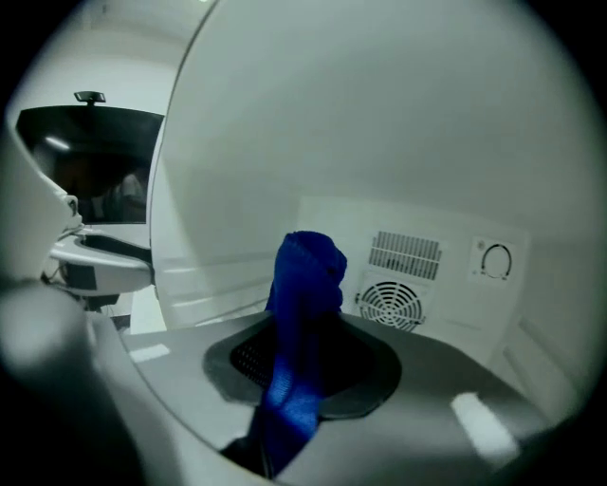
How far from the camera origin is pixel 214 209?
13.7 centimetres

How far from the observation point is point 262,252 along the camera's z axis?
0.201 m

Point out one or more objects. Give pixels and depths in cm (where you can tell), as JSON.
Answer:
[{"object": "round slatted fan grille", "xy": [391, 303], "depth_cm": 15.8}, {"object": "small dial", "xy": [493, 259]}, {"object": "cloth", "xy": [305, 286], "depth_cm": 9.1}]

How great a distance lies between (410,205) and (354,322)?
0.150m

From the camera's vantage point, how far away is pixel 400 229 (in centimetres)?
16.1

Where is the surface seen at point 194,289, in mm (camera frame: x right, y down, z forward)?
(-122, 54, 132)

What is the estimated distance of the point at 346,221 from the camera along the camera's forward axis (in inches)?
7.95

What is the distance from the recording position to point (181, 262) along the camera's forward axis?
11.8cm

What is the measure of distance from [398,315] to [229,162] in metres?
0.251

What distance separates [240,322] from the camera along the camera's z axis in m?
0.078

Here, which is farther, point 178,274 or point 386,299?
point 386,299

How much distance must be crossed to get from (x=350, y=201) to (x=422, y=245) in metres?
0.110

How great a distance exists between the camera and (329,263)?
0.335 ft

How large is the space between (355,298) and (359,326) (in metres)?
0.129

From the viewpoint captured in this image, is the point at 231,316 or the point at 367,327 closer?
the point at 367,327

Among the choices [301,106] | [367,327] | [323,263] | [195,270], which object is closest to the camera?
[301,106]

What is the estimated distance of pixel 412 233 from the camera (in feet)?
0.501

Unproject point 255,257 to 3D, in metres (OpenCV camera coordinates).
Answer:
(-0.069, 0.024, 0.193)
